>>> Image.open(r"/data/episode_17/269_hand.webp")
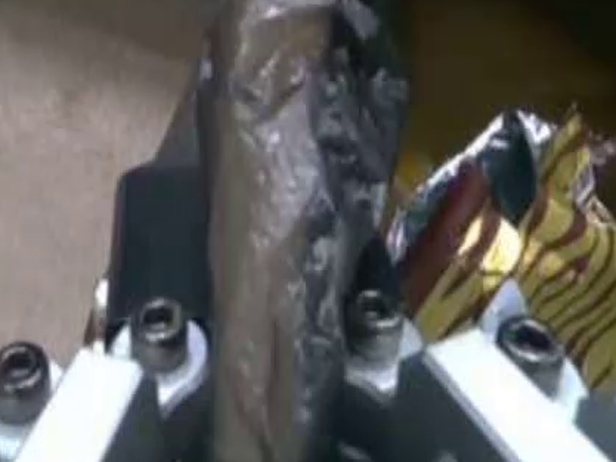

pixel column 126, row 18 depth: 80.4 cm
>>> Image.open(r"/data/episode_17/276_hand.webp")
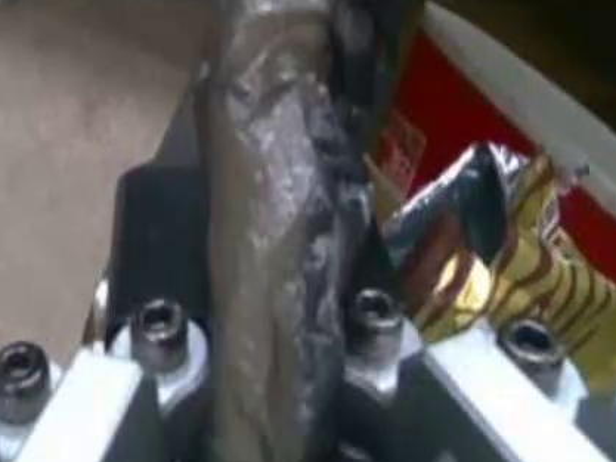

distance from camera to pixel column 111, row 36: 79.3 cm
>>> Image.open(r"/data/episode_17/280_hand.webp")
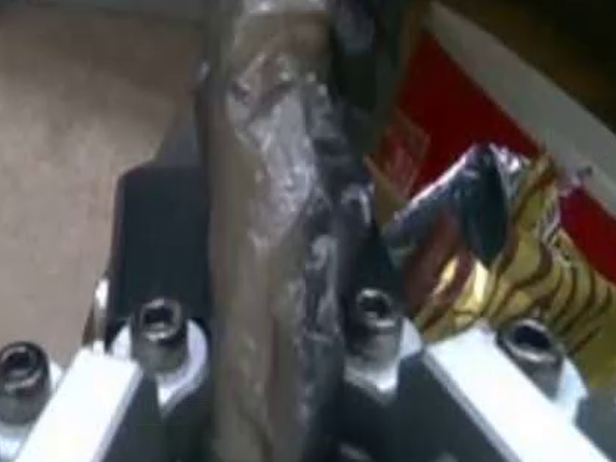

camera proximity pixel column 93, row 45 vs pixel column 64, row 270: pixel column 64, row 270
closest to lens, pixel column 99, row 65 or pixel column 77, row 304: pixel column 77, row 304
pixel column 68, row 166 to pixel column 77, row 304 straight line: 13.3 cm
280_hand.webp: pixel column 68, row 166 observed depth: 72.2 cm
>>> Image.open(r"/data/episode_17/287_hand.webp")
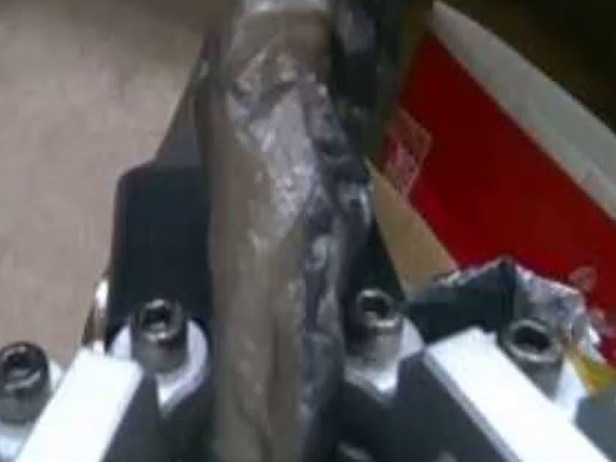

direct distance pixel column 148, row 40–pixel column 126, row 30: 2.9 cm
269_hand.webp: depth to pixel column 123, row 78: 75.8 cm
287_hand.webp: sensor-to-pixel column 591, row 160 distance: 23.8 cm
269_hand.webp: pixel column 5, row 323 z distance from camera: 59.9 cm
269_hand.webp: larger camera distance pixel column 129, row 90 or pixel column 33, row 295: pixel column 129, row 90
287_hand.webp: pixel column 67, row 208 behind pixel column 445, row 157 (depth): 39.9 cm
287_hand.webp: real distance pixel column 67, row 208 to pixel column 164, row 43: 20.1 cm
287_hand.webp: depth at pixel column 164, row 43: 79.3 cm
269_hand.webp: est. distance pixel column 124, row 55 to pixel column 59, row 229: 19.2 cm
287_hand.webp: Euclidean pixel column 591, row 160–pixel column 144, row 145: 54.6 cm
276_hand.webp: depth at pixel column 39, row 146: 69.9 cm
